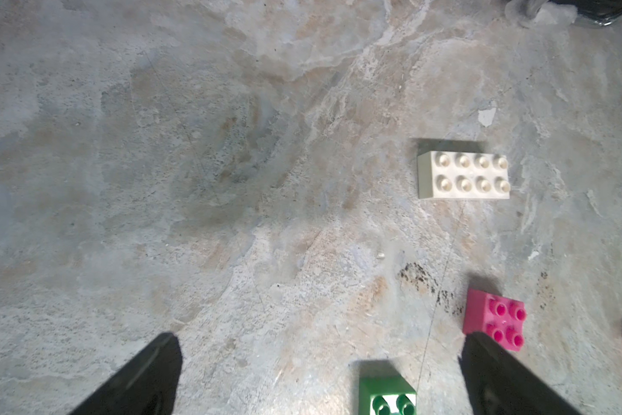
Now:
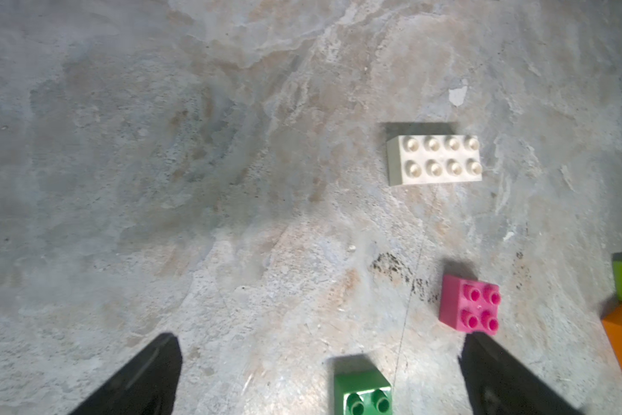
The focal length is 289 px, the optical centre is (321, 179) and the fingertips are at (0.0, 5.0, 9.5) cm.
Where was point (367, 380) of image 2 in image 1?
[392, 385]
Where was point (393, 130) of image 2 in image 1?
[424, 146]
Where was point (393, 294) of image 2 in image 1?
[419, 304]
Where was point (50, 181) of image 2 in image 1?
[113, 174]
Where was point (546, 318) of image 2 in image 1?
[570, 341]
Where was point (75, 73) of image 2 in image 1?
[141, 79]
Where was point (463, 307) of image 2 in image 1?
[488, 321]
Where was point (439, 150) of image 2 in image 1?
[469, 166]
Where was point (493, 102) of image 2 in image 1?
[521, 124]
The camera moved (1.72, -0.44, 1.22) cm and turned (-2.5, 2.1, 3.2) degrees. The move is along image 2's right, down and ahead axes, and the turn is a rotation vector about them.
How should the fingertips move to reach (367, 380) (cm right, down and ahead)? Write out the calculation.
In image 1: (392, 385)
Lens distortion: small
With the camera's turn undone = (392, 385) rotated by (2.5, -2.1, -3.2) degrees = (390, 361)
Disparity in x = 390 - 367 = 23 px
Pixels from centre = 390 - 321 = 69 px
Depth = (focal length * move right - pixels from centre * move ahead) / disparity = (289 * 1.72 - 69 * 1.22) / 23 = (497.08 - 84.18) / 23 = 412.9 / 23 = 18.0 cm
Right of the camera ~ 2.9 cm
Down from the camera ~ 11.8 cm
From the fingertips = (right, down, depth) - fingertips = (2.9, 11.8, 18.0) - (0.0, 5.0, 9.5) = (2.9, 6.8, 8.5) cm
Between the fingers? no
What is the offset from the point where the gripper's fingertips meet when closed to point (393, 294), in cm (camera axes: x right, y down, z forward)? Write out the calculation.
In image 1: (419, 304)
Lens distortion: small
With the camera's turn undone = (419, 304) rotated by (2.5, -2.1, -3.2) degrees = (412, 283)
Disparity in x = 412 - 393 = 19 px
Pixels from centre = 412 - 321 = 91 px
Depth = (focal length * move right - pixels from centre * move ahead) / disparity = (289 * 1.72 - 91 * 1.22) / 19 = (497.08 - 111.02) / 19 = 386.06 / 19 = 20.3 cm
Right of the camera ~ 5.1 cm
Down from the camera ~ 7.6 cm
From the fingertips = (right, down, depth) - fingertips = (5.1, 7.6, 20.3) - (0.0, 5.0, 9.5) = (5.1, 2.6, 10.8) cm
Between the fingers? no
